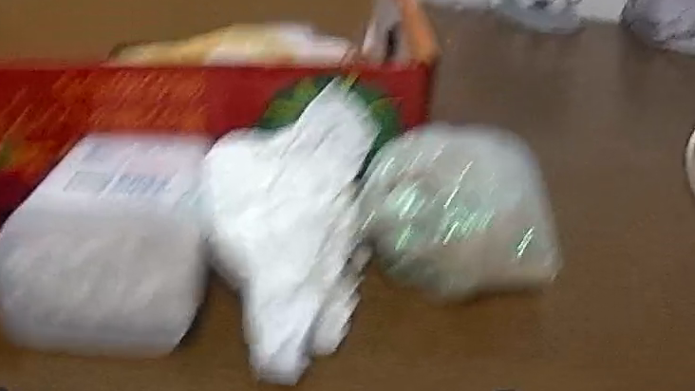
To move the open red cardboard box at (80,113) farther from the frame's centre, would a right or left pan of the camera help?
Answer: right
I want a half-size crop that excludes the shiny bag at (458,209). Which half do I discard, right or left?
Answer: right
